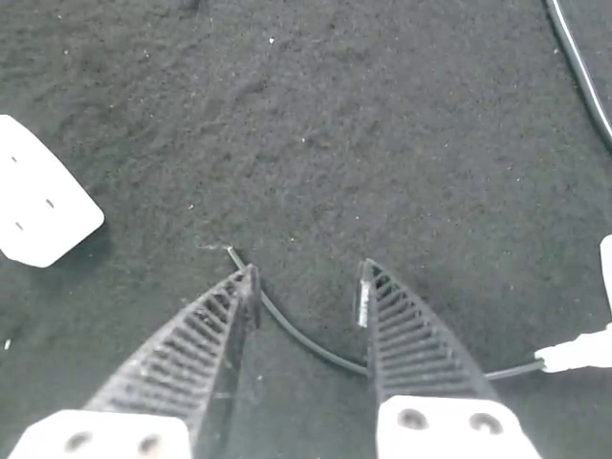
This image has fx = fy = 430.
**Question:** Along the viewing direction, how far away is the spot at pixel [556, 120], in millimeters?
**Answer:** The spot at pixel [556, 120] sits about 181 millimeters away.

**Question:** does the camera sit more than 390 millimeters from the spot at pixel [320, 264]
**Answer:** nope

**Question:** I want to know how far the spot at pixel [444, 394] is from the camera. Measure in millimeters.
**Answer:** I'd estimate 86 millimeters.

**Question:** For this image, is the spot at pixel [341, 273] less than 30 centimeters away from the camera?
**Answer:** yep

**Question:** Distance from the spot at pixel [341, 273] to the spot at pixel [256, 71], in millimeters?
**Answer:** I'd say 90 millimeters.

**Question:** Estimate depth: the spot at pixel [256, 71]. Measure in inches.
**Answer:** Roughly 7.1 inches.

